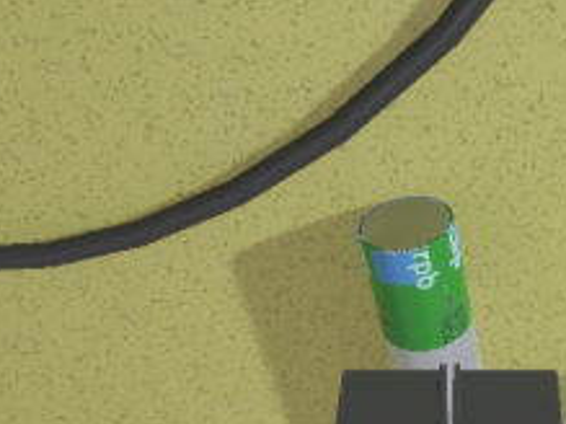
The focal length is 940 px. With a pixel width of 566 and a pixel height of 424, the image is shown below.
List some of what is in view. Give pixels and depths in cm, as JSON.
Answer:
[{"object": "battery", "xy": [419, 288], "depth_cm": 19.3}]

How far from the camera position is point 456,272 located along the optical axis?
197 millimetres

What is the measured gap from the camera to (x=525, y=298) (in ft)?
0.711

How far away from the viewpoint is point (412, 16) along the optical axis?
0.183m

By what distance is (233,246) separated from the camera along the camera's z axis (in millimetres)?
222

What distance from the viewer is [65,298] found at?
0.783 ft
